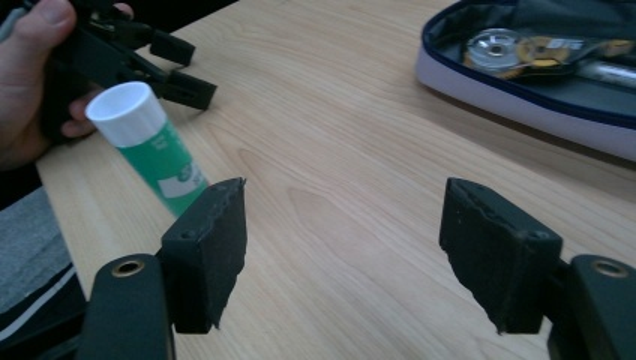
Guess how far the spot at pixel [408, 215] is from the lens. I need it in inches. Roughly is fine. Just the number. 7
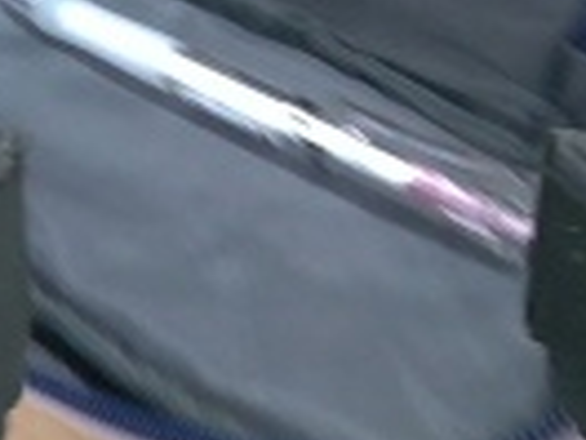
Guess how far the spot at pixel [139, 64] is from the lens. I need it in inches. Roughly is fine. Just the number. 9
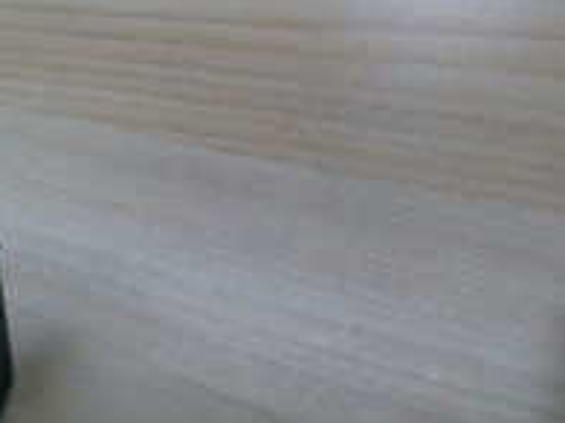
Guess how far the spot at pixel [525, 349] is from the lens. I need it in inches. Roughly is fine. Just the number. 4
